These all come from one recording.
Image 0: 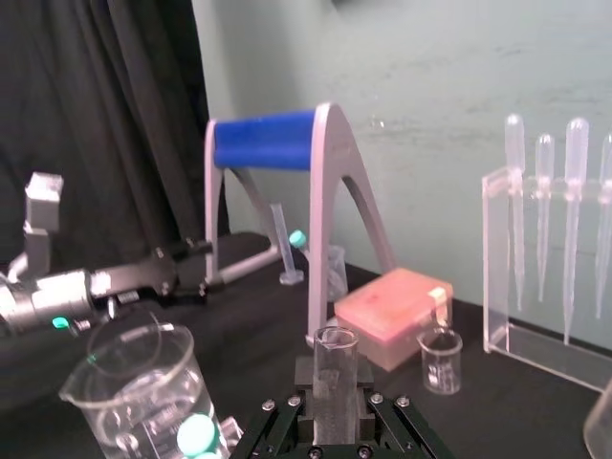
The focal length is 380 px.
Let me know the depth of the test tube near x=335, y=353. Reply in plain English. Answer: 14.9 cm from the camera.
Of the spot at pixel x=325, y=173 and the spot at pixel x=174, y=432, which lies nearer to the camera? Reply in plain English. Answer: The spot at pixel x=174, y=432 is closer to the camera.
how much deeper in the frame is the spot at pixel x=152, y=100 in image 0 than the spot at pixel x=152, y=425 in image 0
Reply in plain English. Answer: About 63.4 cm.
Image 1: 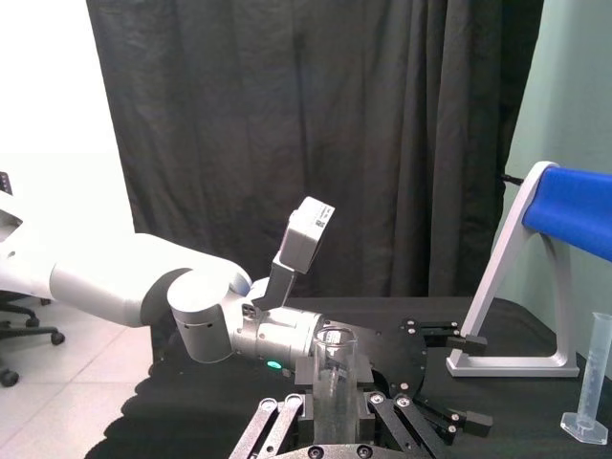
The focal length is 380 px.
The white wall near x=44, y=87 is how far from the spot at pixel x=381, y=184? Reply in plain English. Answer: It comes to 181.2 cm.
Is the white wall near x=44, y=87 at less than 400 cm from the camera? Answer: yes
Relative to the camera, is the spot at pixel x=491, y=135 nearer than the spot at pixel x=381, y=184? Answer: yes
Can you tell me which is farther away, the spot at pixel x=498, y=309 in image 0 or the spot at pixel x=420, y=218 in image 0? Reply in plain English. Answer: Looks like the spot at pixel x=420, y=218 in image 0.
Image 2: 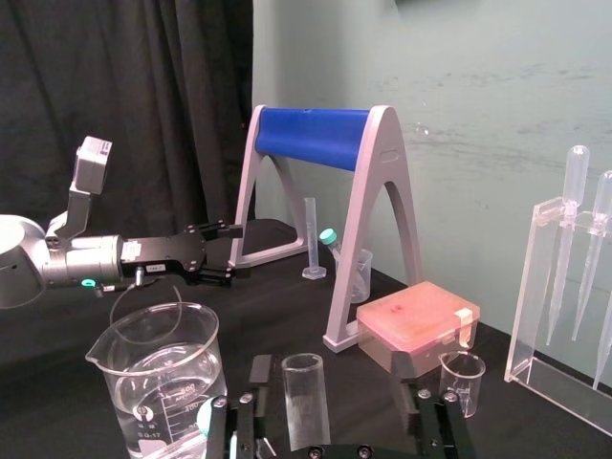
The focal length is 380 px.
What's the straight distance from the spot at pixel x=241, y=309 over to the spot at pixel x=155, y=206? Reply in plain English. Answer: Approximately 78.3 cm.
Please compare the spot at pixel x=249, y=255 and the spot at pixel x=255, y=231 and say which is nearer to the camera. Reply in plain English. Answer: The spot at pixel x=249, y=255 is closer to the camera.
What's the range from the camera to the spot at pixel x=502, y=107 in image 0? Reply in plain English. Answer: The spot at pixel x=502, y=107 in image 0 sits about 62.4 cm away.
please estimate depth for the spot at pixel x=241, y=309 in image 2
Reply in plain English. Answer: The camera is 54.9 cm from the spot at pixel x=241, y=309 in image 2.
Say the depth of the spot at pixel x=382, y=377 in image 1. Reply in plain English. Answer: About 31.2 cm from the camera.
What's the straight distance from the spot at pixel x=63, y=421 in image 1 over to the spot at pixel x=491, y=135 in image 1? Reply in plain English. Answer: I get 161.3 cm.
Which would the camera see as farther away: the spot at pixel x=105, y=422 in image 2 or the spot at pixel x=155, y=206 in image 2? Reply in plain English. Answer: The spot at pixel x=155, y=206 in image 2 is deeper.
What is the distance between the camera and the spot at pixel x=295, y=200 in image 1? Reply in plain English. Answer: I'd say 121.1 cm.
